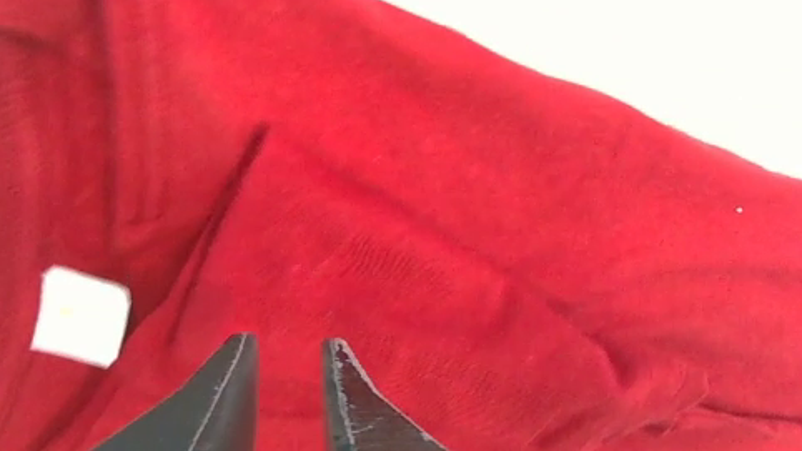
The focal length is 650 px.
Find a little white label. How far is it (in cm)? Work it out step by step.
Pixel: (85, 308)
Endpoints: (41, 307), (123, 327)
Apparent size = sqrt((123 - 41)**2 + (327 - 307)**2) = 84 px
Physical size ~ 2.5 cm
Distance = focal length * physical size / apparent size = 650 * 2.5 / 84 = 19.3 cm
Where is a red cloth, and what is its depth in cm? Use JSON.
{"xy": [591, 297], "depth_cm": 27.0}
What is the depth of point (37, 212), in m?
0.192
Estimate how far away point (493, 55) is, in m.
0.227
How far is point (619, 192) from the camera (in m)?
0.261
